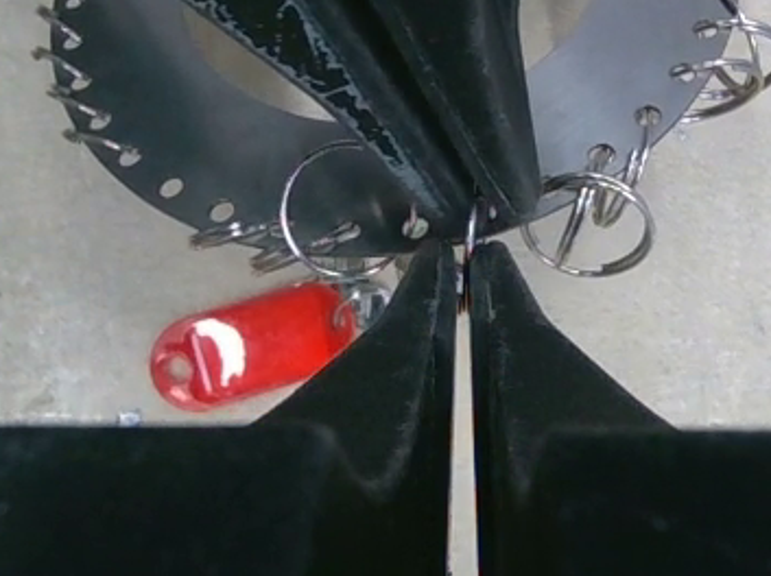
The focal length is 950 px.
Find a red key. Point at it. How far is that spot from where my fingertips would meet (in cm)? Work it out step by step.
Where the fingertips would meet: pixel (463, 260), depth ≈ 15.0 cm
Red key: pixel (254, 345), depth ≈ 22.3 cm
Forward = object depth − fingertip depth = 22.3 − 15.0 = 7.3 cm
Right of the fingertips ≈ -5.0 cm
Down from the fingertips ≈ 2.8 cm
Distance = √(forward² + right² + down²) = √(7.3² + (-5.0)² + 2.8²) = 9.3 cm
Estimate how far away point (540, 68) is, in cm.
16.3
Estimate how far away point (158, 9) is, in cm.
16.1
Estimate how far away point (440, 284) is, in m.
0.121
